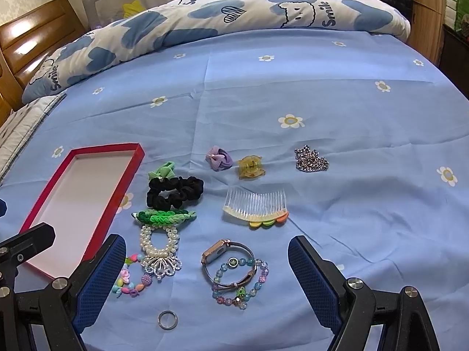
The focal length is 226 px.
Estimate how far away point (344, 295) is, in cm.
6.2
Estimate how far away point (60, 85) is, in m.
0.848
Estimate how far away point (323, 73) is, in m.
0.479
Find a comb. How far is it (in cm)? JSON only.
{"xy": [255, 208], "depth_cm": 29.6}
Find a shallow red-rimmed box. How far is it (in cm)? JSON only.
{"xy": [123, 177], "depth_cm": 36.5}
